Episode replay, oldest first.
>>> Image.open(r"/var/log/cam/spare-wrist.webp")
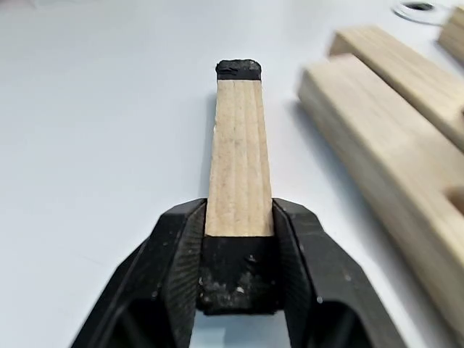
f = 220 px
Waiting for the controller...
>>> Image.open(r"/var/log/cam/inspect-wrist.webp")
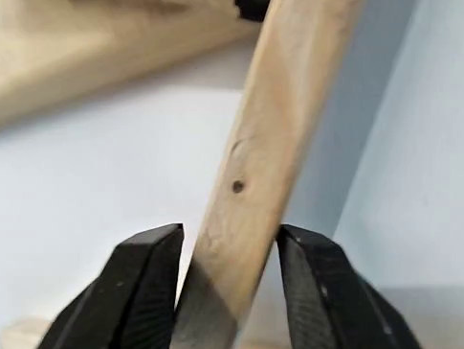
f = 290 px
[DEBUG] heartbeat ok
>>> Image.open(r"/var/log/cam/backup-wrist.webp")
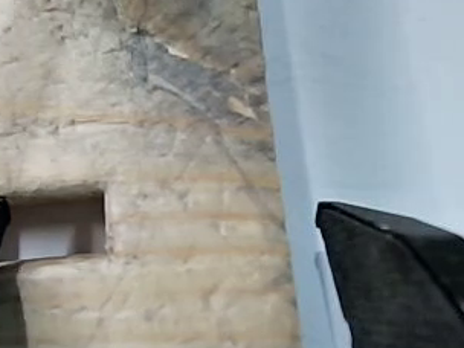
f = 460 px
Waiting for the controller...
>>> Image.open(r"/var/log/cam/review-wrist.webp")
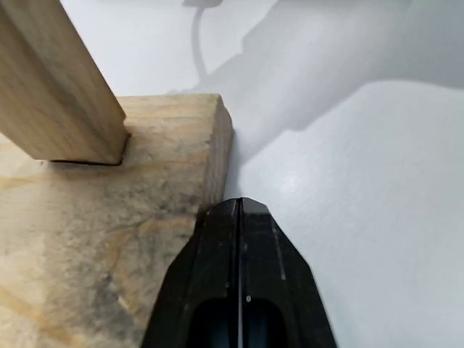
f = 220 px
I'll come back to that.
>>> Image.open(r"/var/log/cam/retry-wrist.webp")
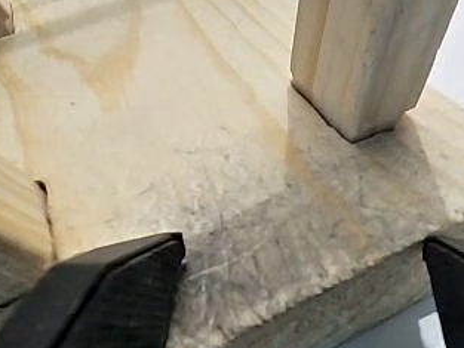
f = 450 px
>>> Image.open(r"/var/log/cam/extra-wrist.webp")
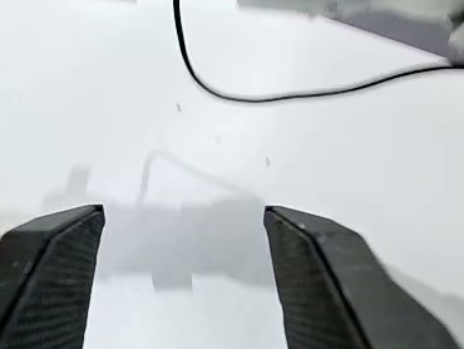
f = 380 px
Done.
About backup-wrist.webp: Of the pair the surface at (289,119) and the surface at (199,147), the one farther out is the surface at (289,119).
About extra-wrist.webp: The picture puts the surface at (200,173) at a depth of 11.0in.
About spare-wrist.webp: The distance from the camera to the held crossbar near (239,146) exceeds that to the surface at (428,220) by 1.4in.
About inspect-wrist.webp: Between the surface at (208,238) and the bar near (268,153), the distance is 1.2in.
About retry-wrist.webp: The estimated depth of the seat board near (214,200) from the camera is 4.5in.
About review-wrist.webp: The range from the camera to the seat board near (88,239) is 3.3in.
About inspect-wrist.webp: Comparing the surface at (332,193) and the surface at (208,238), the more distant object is the surface at (332,193).
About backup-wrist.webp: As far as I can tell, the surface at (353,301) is 3.6in from the camera.
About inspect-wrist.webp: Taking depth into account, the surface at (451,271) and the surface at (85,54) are 5.9in apart.
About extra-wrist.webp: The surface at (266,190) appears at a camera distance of 11.1in.
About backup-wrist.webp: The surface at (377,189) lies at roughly 4.8in from the camera.
